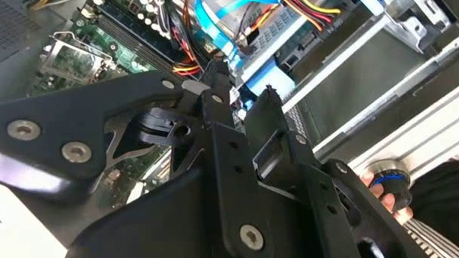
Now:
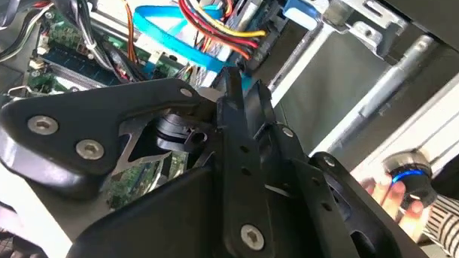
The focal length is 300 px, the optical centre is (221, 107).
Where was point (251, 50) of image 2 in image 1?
[325, 24]
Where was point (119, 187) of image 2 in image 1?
hidden
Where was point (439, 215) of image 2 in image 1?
hidden
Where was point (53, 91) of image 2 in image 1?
[91, 44]
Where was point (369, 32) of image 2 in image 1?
[417, 27]
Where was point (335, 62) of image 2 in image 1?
[363, 59]
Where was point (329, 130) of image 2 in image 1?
[354, 112]
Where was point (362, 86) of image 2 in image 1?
[391, 77]
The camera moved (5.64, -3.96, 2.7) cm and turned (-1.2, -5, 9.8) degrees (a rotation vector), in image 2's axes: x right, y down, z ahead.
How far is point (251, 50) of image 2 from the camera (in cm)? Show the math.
In image 1: (325, 24)
Lens distortion: small
Without the rotation = (325, 24) rotated by (1.2, 5, -9.8) degrees = (339, -5)
Disparity in x = 339 − 251 = 88 px
Pixels from centre = 339 − 221 = 118 px
Depth = (focal length × move right − pixels from centre × move ahead) / disparity = (300 × 5.64 − 118 × 2.7) / 88 = (1692 − 318.6) / 88 = 1373.4 / 88 = 15.6 cm
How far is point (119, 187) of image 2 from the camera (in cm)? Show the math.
In image 1: hidden, so can't triangulate
Depth by eye ≈ 42.1 cm
